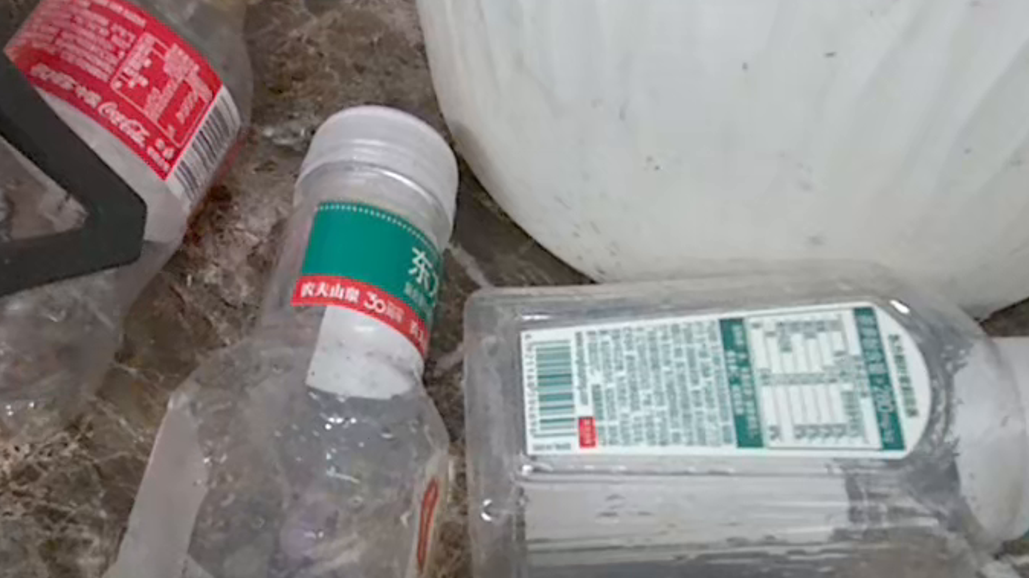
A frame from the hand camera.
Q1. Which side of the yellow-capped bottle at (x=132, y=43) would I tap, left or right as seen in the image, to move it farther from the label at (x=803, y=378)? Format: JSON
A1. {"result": "right"}

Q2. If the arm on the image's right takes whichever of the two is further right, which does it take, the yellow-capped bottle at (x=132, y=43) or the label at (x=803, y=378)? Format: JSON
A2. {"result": "the label"}

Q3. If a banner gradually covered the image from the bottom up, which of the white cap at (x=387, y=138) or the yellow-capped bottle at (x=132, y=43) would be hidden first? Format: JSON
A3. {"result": "the white cap"}

